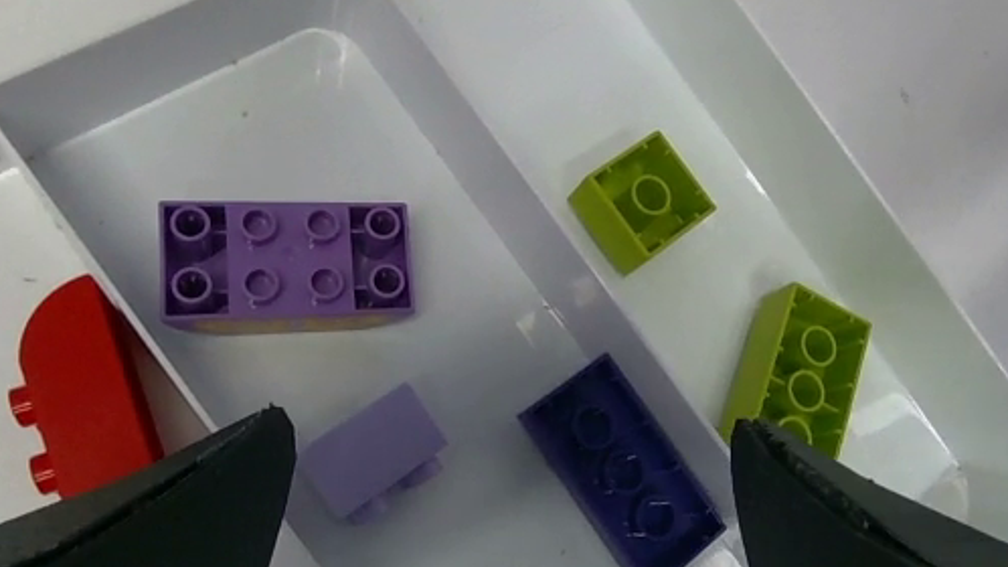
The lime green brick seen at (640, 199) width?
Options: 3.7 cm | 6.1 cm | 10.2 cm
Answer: 3.7 cm
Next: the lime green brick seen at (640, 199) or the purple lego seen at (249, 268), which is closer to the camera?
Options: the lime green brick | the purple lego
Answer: the purple lego
